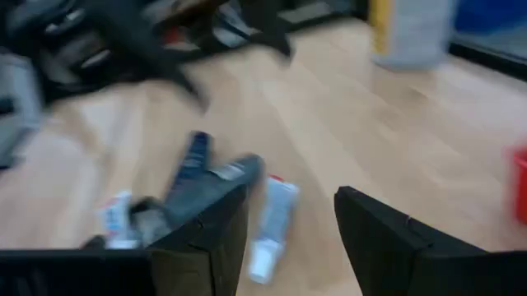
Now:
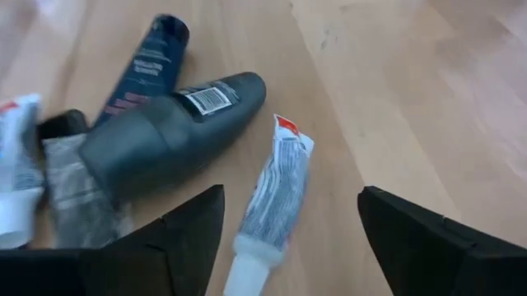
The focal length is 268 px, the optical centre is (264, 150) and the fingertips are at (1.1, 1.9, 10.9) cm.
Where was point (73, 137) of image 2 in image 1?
[152, 209]
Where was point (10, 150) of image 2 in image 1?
[121, 221]
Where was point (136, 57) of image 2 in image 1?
[184, 159]
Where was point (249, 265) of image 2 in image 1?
[262, 253]
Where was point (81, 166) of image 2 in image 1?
[161, 223]
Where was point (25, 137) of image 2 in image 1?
[127, 214]
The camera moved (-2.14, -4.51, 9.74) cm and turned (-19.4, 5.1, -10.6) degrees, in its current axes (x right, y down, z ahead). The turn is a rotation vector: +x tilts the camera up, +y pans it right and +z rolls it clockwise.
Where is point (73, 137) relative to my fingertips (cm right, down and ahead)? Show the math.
Same point in image 1: (152, 209)
Lens distortion: small
With the camera's turn undone = (152, 209) rotated by (19.4, -5.1, 10.6) degrees = (122, 93)
Disparity in x = 122 − 73 = 49 px
Pixels from centre = 122 − 264 = -142 px
Depth = (focal length × move right − pixels from centre × move ahead) / disparity = (268 × (-2.14) − (-142) × 9.74) / 49 = (-573.52 − (-1383.08)) / 49 = 809.56 / 49 = 16.5 cm
Right of the camera = (x − centre x) × depth / focal length = (73 − 264) × 16.5 / 268 = -11.8 cm
Down from the camera = (y − centre y) × depth / focal length = (137 − 150) × 16.5 / 268 = -0.8 cm
From the fingertips = (right, down, depth) − fingertips = (-11.8, -0.8, 16.5) − (1.1, 1.9, 10.9) = (-12.9, -2.7, 5.6) cm
Is that point where the fingertips would close? no
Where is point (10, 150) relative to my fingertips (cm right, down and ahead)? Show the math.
Same point in image 1: (121, 221)
Lens distortion: small
With the camera's turn undone = (121, 221) rotated by (19.4, -5.1, 10.6) degrees = (88, 100)
Disparity in x = 88 − 10 = 78 px
Pixels from centre = 88 − 264 = -176 px
Depth = (focal length × move right − pixels from centre × move ahead) / disparity = (268 × (-2.14) − (-176) × 9.74) / 78 = (-573.52 − (-1714.24)) / 78 = 1140.72 / 78 = 14.6 cm
Right of the camera ≈ -14.0 cm
Down from the camera ≈ 0.0 cm
From the fingertips = (right, down, depth) − fingertips = (-14.0, 0.0, 14.6) − (1.1, 1.9, 10.9) = (-15.1, -1.9, 3.7) cm
Is that point where the fingertips would close? no
